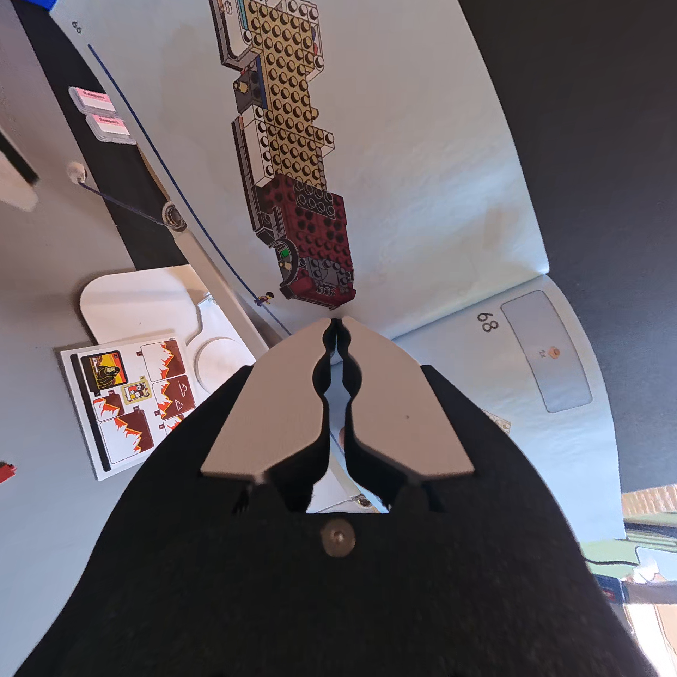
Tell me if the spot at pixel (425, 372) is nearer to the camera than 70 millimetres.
no

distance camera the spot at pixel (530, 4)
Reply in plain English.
Relative to the camera, the spot at pixel (530, 4) sits at a depth of 8.7 centimetres.

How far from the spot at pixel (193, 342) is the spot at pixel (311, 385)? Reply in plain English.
distance from the spot at pixel (311, 385) to the spot at pixel (193, 342) is roughly 23.3 centimetres

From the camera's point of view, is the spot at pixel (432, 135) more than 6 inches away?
no

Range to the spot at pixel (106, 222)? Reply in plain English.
In camera coordinates, the spot at pixel (106, 222) has a depth of 25.2 centimetres.

